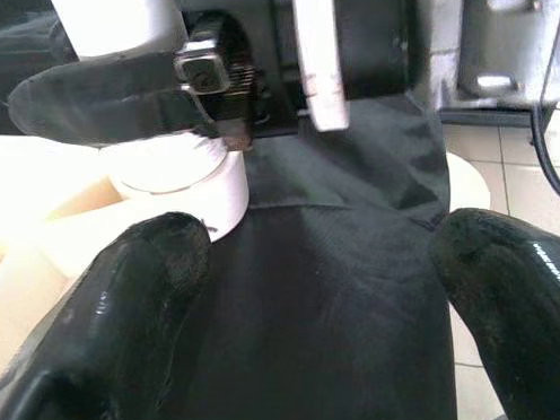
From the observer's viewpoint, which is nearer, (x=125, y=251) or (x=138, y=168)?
(x=125, y=251)

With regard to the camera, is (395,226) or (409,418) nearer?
(409,418)

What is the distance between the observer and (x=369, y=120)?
0.270m

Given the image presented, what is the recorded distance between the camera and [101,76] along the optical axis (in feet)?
0.430

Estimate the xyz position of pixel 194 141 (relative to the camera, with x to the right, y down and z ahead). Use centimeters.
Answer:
(-3.4, -2.7, 18.2)

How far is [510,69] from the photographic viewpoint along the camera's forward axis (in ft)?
0.365

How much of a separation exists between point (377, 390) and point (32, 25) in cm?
42.1

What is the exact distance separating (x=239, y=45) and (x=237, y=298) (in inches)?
4.68

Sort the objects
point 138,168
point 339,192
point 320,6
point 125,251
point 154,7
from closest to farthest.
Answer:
point 125,251 < point 320,6 < point 154,7 < point 138,168 < point 339,192

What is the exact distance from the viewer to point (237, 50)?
12.5cm

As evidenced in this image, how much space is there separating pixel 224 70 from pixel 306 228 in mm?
120

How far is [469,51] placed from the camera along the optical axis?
115 mm

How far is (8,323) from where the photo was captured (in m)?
0.189

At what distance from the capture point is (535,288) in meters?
0.066

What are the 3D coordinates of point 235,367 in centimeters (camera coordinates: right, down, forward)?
(-1.8, 6.5, 18.7)

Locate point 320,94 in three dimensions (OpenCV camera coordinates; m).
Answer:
(0.011, -0.031, 0.122)

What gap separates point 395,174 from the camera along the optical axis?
241mm

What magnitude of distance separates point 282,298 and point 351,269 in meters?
0.034

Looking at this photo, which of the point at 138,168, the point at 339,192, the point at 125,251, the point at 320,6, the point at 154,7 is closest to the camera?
the point at 125,251

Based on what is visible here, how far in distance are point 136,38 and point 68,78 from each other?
1.03 inches

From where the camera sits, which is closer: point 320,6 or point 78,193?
point 320,6

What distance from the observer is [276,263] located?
0.709 ft
